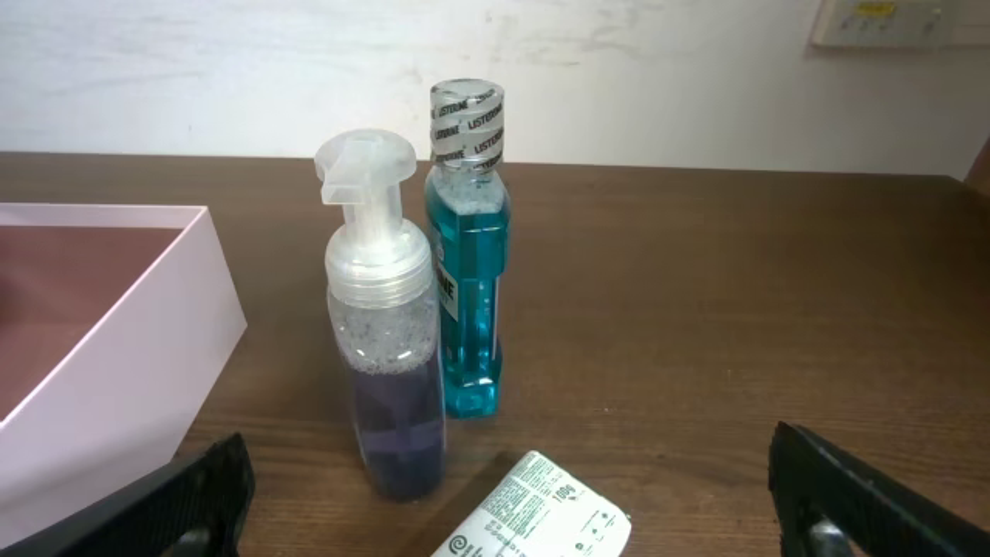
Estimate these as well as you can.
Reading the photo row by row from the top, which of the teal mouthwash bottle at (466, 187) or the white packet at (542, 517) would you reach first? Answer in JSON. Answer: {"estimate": "the teal mouthwash bottle"}
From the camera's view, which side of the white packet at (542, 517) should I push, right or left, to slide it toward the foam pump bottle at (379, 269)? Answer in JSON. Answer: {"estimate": "right"}
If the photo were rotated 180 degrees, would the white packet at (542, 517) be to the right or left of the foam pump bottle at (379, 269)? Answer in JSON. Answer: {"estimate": "left"}
